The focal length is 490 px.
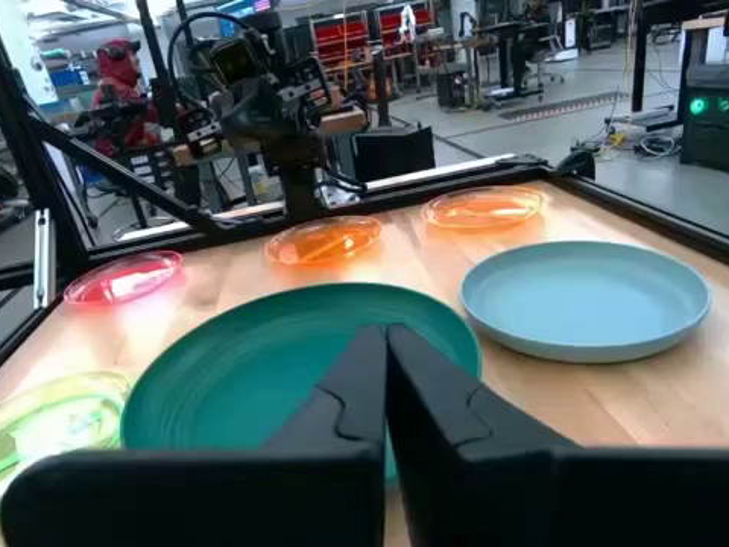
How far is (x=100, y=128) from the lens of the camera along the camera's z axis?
2.134 m

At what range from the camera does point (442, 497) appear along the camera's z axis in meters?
0.067

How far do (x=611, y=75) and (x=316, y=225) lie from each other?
17.245 feet

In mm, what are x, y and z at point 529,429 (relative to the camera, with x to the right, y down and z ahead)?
(21, 20, 64)

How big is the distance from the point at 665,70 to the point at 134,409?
214.28 inches

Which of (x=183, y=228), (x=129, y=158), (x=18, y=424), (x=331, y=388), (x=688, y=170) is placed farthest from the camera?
(x=688, y=170)

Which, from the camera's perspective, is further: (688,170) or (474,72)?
(474,72)

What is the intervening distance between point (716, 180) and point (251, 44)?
349.3cm

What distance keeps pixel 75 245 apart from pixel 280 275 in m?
0.352

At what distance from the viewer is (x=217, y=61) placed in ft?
1.799

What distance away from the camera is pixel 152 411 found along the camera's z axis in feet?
1.125

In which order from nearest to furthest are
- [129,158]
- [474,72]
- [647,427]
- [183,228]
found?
[647,427]
[183,228]
[129,158]
[474,72]

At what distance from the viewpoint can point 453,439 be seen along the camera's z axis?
2.43 inches

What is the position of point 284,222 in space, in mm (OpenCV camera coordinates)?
(-123, -78, 750)

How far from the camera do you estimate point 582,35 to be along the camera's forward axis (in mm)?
4892

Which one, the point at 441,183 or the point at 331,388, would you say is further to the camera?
the point at 441,183

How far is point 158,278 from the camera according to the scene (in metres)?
0.638

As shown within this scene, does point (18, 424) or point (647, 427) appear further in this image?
point (18, 424)

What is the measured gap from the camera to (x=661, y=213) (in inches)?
21.52

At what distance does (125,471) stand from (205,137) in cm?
58.8

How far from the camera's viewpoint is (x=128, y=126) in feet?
7.470

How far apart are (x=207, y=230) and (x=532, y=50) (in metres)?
4.925

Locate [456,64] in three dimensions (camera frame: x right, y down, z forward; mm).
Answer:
(862, -1983, 4736)
